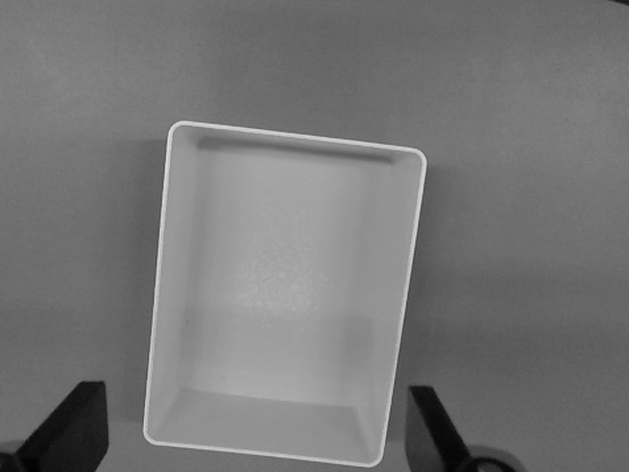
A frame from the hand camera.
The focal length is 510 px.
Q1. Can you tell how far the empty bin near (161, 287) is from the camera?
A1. 49.3 cm.

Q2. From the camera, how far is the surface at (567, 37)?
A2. 56.4 cm.

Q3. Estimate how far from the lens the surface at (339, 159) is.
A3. 57.2 cm.

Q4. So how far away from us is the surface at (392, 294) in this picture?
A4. 52.5 cm.

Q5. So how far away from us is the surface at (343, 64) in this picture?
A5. 55.9 cm.

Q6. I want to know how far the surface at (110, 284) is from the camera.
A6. 58.6 cm.

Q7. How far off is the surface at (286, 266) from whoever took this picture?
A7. 58.7 cm.

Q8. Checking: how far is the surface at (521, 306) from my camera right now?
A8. 60.9 cm.

